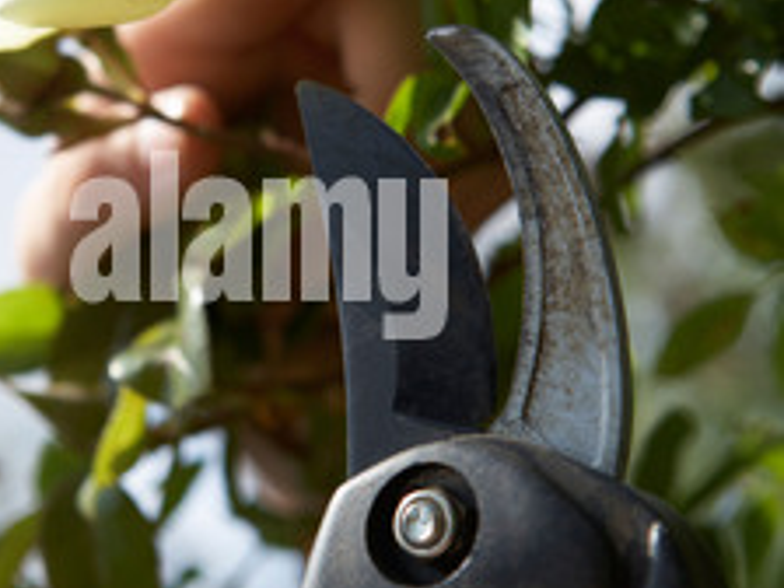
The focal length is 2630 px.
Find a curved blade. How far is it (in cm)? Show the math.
Pixel: (554, 267)
Endpoints: (488, 36), (607, 474)
Size in the image = √((607 - 488)² + (474 - 36)²) = 454 px
Physical size ≈ 7.1 cm
Distance = focal length × physical size / size in the image = 2630 × 7.1 / 454 = 41.1 cm
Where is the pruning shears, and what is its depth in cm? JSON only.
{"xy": [470, 470], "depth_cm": 39.2}
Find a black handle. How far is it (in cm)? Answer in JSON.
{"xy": [477, 586], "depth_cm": 38.4}
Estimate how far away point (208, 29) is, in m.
0.525
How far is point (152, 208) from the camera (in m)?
0.526
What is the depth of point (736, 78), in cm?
49.4
